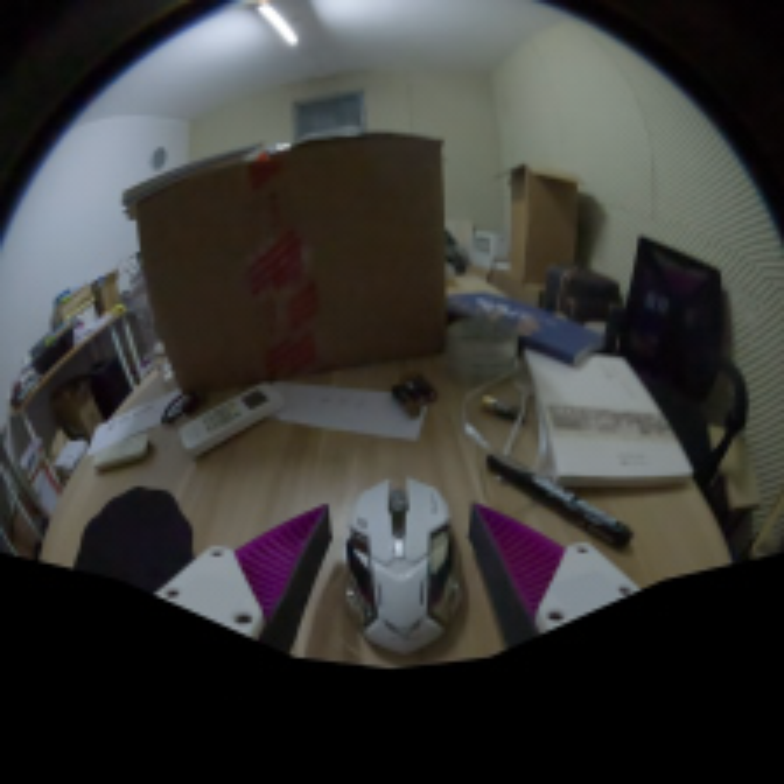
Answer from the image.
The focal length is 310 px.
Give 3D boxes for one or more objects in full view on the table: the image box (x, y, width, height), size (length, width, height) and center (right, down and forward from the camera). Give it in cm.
white computer mouse: [346, 480, 116, 174], [11.4, 6.6, 4.2], [0.7, 10.8, 16.7] cm

